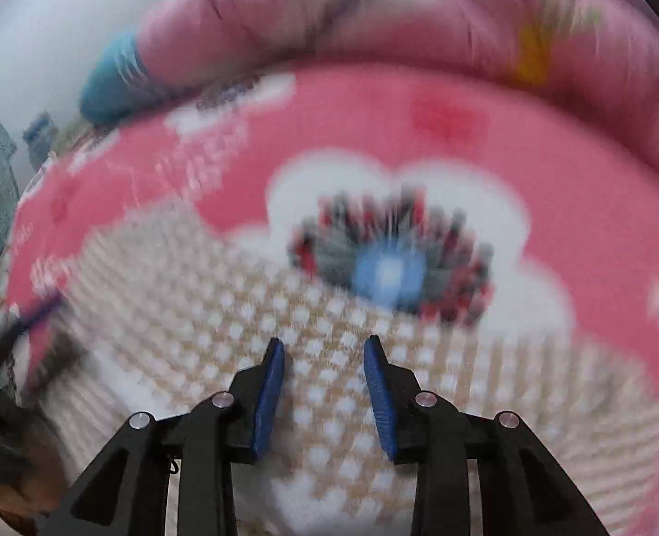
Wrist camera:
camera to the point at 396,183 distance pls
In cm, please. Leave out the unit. 22.1
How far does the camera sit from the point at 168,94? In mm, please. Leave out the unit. 428
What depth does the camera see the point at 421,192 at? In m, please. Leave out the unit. 0.211
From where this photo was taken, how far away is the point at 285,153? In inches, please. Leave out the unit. 10.6
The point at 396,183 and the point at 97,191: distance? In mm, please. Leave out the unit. 462
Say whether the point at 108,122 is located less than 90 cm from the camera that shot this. Yep.
